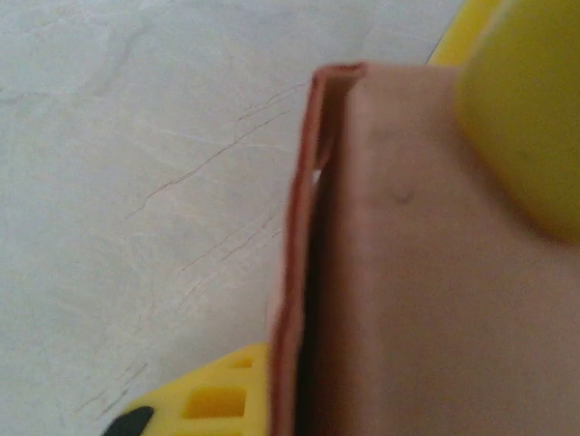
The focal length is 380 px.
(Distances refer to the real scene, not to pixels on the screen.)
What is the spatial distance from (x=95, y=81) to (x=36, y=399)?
0.346 feet

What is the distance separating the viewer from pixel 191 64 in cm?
14.9

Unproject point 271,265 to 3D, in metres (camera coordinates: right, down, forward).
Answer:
(-0.006, 0.016, 0.125)

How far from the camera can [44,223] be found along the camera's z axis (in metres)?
0.113

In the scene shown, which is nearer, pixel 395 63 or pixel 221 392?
pixel 221 392

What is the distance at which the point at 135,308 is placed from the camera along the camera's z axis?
0.110 metres

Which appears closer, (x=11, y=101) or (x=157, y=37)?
(x=11, y=101)

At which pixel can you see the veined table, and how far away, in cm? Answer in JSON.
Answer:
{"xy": [121, 182], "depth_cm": 12.4}

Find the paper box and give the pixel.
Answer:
[439, 298]

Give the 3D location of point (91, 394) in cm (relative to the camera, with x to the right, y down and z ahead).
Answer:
(-5.3, 4.8, 9.9)

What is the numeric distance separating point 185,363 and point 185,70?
0.355 feet

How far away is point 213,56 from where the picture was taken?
0.154 m

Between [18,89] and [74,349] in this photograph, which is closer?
[74,349]

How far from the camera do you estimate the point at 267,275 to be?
12.4 cm

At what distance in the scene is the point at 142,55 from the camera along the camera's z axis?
0.145 m

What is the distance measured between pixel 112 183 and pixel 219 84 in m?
0.057

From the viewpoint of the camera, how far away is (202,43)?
0.508ft

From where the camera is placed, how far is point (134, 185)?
0.409ft

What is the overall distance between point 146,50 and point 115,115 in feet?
0.107
